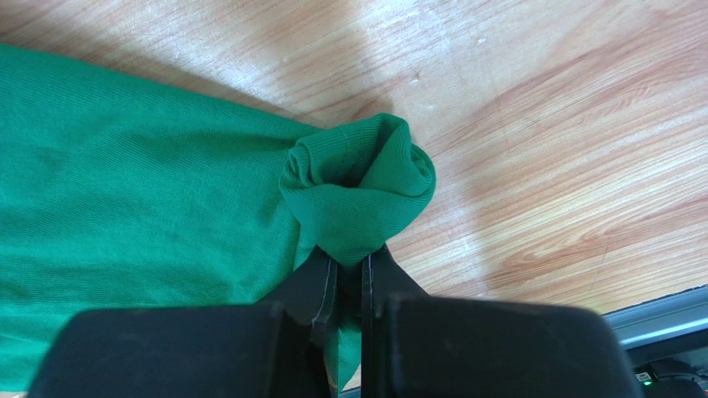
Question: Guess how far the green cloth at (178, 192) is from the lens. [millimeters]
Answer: 136mm

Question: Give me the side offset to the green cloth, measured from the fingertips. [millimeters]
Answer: 65mm left

